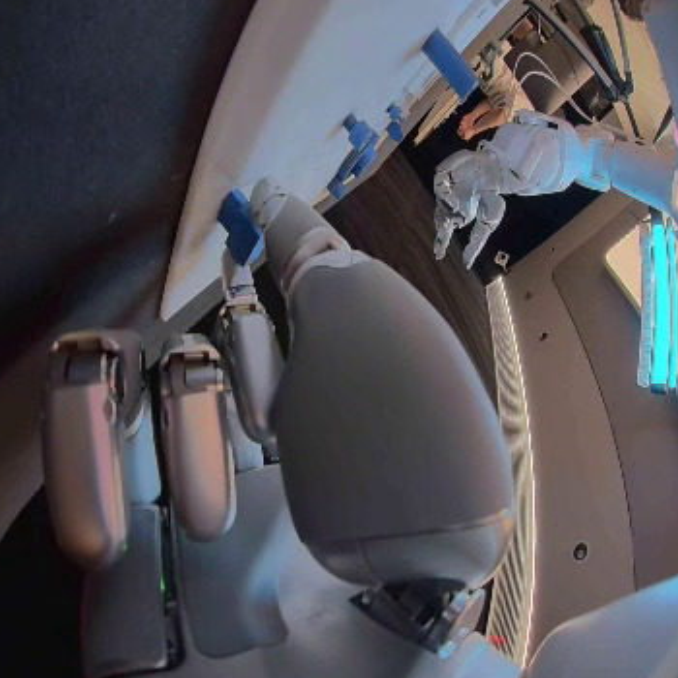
### Can you measure the spot at pixel (181,221) to the spot at pixel (95,241)? I need it in cm.
4.3 centimetres.

### What depth does the camera see the spot at pixel (181,221) at? I need it in cm.
9.9 centimetres.

### depth from camera for the spot at pixel (334,78)
I need it in cm.
7.8 centimetres.

### how far away is the spot at pixel (95,241) from the camera in this shot
I need it in cm.
6.0 centimetres.

